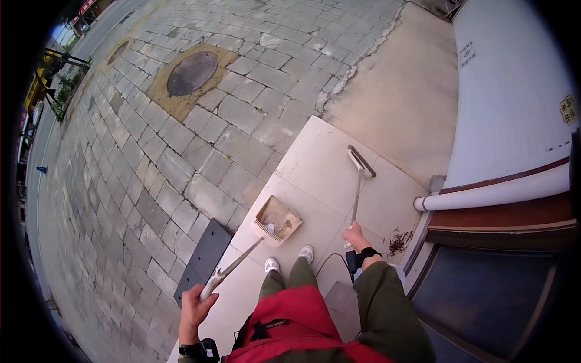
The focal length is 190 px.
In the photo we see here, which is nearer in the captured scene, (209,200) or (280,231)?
(280,231)

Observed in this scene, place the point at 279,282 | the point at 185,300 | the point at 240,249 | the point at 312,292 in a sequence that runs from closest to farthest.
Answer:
1. the point at 185,300
2. the point at 312,292
3. the point at 279,282
4. the point at 240,249

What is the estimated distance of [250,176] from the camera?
1.366 m

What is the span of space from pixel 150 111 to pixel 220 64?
3.038ft

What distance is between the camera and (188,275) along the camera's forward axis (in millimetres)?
1110

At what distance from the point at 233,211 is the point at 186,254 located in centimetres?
56.5

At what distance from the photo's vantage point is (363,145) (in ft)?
4.402

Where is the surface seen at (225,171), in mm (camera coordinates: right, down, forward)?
(-581, -31, 1375)

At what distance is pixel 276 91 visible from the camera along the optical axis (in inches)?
61.28

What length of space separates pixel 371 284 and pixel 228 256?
103.8 cm

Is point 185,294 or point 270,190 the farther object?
point 270,190

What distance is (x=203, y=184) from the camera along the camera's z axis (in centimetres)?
134.9

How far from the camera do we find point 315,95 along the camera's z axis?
1.567 meters

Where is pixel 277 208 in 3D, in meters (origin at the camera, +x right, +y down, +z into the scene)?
(-0.145, 0.216, 1.184)

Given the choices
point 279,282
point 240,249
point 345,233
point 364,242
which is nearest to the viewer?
point 364,242

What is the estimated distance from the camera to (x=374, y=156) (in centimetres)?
133.1

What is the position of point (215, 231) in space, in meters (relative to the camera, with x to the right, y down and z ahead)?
(-0.622, 0.416, 1.236)

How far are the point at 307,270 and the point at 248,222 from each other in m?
0.474

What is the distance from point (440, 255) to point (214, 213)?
1781 mm

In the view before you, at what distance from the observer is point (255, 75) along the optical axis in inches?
61.99

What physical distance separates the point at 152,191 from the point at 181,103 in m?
0.890

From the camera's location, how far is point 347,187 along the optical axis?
124.7 centimetres

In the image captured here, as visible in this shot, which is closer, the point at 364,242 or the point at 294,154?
the point at 364,242
